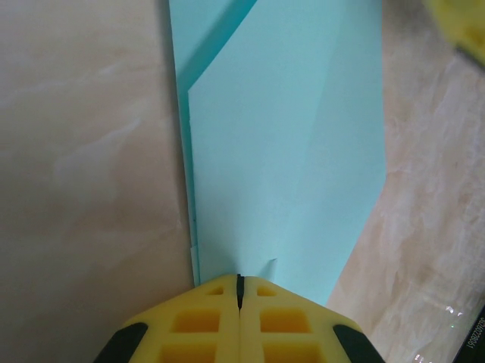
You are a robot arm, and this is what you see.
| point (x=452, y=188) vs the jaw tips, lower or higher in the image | Higher. |
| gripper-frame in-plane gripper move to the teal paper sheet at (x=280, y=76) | Right by 0.5 inches / up by 2.4 inches. |
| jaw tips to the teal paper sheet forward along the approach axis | 1.0 inches. |
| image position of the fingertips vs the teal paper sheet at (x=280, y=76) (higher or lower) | Lower. |
